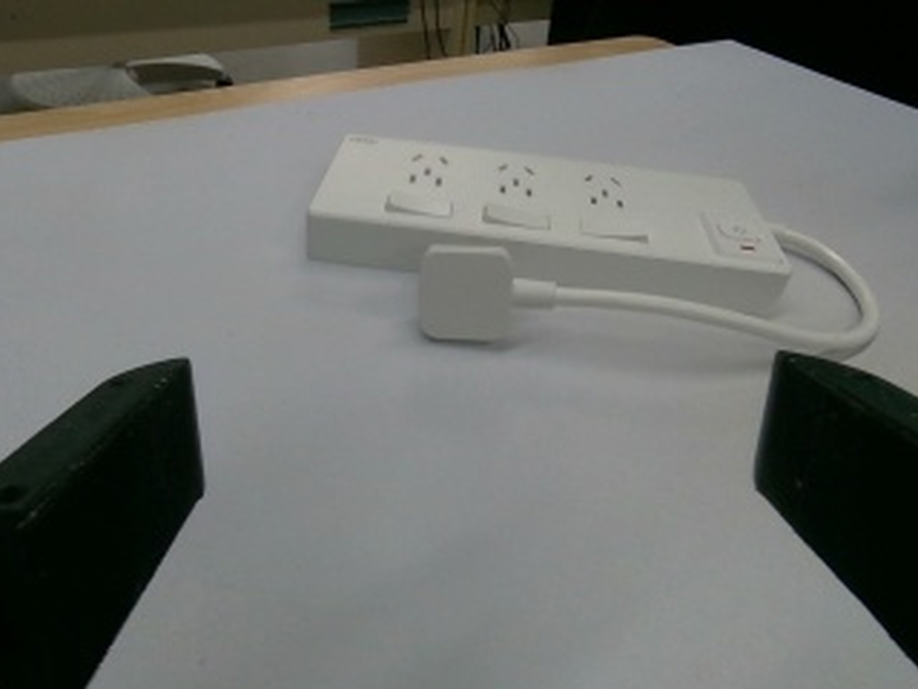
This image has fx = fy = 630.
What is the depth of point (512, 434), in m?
0.219
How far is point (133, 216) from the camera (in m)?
0.308
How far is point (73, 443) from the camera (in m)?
0.071
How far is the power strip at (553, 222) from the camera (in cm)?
28.3
